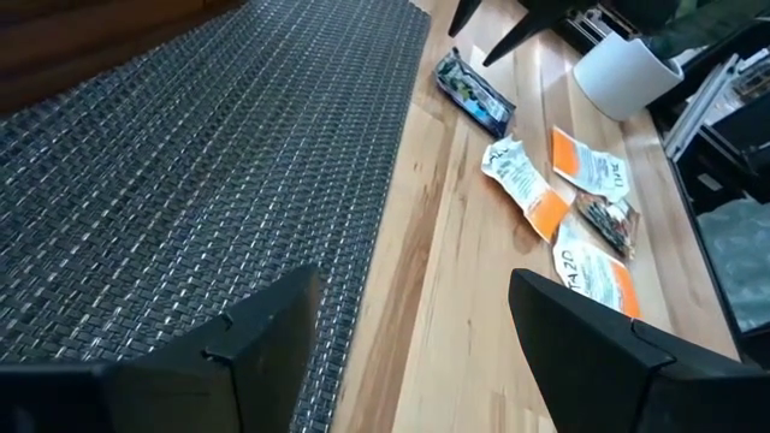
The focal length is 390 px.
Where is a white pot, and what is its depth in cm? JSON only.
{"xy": [621, 73], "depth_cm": 43.4}
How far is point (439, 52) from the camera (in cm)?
32.7
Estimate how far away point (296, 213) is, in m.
0.18
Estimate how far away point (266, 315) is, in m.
0.07
